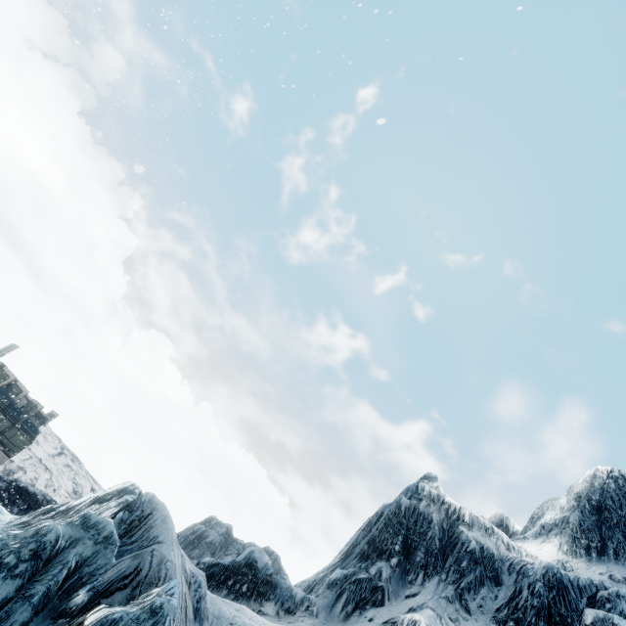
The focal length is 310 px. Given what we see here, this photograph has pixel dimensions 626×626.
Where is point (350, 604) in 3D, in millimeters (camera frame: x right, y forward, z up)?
(1818, 15109, -14094)

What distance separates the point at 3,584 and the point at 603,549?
97.3ft

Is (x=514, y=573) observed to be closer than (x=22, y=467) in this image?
Yes

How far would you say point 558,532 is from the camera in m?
21.8

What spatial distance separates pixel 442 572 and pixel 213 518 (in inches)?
1318

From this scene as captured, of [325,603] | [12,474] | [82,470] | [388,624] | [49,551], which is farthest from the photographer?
[82,470]

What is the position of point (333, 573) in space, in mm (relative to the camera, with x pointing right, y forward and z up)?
(1098, 17141, -14275)

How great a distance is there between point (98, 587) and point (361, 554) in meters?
18.3

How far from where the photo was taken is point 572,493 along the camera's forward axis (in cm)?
2517

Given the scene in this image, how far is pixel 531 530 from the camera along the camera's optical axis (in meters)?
26.4

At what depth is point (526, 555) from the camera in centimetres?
1962

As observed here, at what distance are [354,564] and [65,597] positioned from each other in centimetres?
1786

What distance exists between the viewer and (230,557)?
609 inches

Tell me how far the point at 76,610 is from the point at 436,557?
1949cm

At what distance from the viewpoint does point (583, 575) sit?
1764cm

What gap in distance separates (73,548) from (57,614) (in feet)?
2.88

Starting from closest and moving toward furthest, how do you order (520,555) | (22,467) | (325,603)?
(325,603), (520,555), (22,467)

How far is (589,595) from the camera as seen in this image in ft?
50.6

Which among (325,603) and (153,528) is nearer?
(153,528)

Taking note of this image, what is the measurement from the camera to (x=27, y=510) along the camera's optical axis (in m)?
19.3

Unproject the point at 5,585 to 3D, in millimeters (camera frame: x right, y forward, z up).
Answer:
(-4035, 4105, -3573)

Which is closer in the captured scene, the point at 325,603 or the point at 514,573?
the point at 325,603

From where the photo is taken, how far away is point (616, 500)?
74.9 feet
